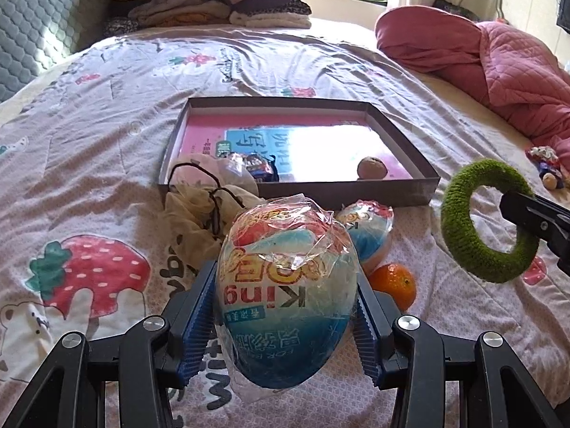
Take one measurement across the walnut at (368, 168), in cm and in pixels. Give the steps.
True size ≈ 3.5 cm
Opposite edges: (356, 168), (387, 168)
Apparent size = 387 − 356 = 31 px
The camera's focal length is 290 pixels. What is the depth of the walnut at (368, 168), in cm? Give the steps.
Distance from the camera = focal length × true size / apparent size = 290 × 3.5 / 31 = 32.7 cm
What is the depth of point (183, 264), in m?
0.22
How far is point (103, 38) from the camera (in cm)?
101.3
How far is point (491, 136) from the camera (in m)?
0.54
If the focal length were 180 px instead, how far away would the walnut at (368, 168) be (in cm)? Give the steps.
Distance from the camera = focal length × true size / apparent size = 180 × 3.5 / 31 = 20.3 cm
